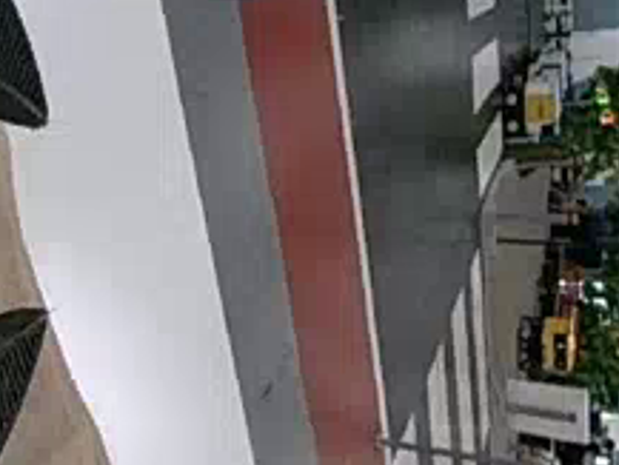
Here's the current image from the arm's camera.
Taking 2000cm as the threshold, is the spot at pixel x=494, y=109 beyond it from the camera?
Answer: no
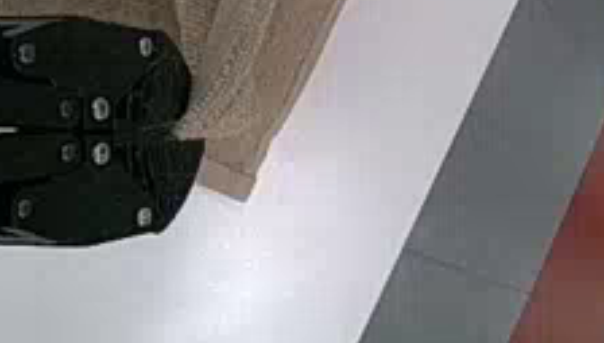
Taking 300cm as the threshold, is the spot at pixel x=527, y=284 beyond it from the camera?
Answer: no
